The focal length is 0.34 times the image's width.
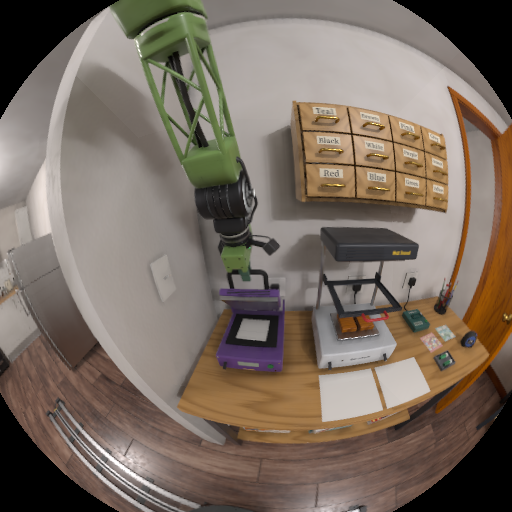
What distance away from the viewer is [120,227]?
0.295 metres

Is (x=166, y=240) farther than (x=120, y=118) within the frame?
Yes

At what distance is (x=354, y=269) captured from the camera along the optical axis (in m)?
0.638

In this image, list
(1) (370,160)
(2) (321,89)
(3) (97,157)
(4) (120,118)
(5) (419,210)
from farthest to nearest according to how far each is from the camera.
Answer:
(5) (419,210) → (2) (321,89) → (1) (370,160) → (4) (120,118) → (3) (97,157)

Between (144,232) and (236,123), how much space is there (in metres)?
0.490

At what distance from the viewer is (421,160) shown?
287 mm

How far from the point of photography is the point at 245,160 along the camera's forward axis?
0.557 meters

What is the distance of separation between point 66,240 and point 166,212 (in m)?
0.313

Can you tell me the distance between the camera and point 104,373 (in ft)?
3.341

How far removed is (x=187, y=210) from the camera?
582 mm

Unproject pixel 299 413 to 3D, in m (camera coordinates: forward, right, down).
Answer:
(0.310, 0.112, 0.404)

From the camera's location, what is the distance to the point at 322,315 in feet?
1.865

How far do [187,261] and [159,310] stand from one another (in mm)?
215

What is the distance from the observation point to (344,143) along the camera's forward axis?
0.329m

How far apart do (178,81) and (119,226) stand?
301 millimetres

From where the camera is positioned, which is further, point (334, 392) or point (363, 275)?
point (363, 275)

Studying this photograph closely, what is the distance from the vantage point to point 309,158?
1.181 ft

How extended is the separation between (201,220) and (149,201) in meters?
0.285

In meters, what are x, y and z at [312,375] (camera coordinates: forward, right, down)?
(0.420, 0.169, 0.358)

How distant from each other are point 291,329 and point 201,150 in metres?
0.639

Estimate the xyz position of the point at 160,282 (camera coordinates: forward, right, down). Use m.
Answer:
(0.426, -0.261, 0.073)

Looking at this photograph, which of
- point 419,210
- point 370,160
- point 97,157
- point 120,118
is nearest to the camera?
point 97,157
